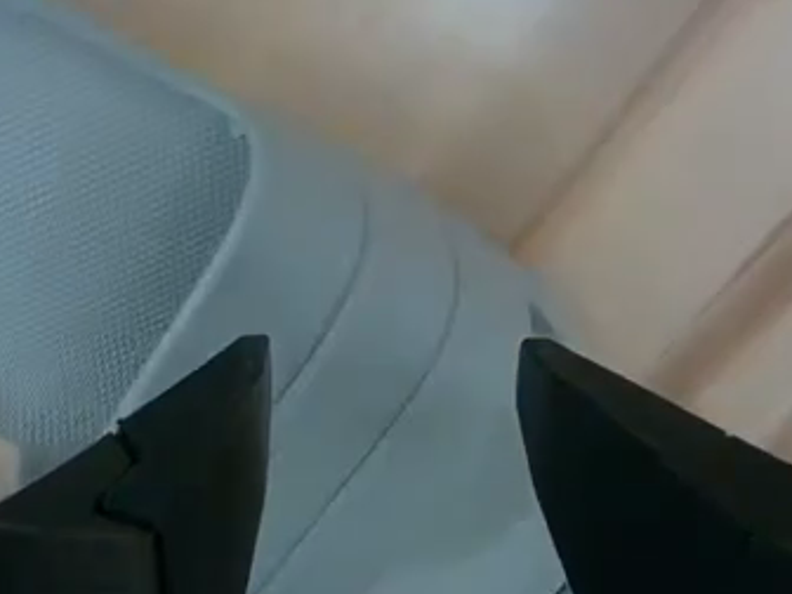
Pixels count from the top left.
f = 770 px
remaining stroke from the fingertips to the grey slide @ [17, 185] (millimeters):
56
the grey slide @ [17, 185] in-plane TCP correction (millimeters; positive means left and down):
[75, -11]
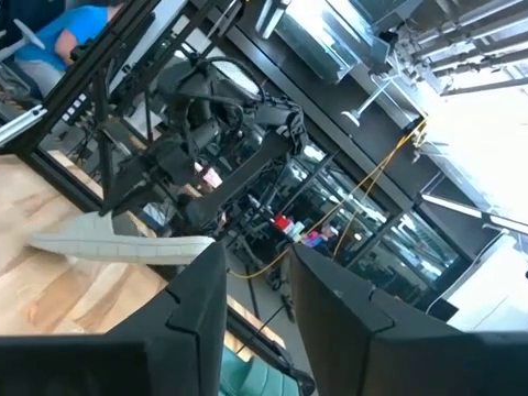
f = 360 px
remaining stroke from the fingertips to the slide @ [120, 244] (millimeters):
306
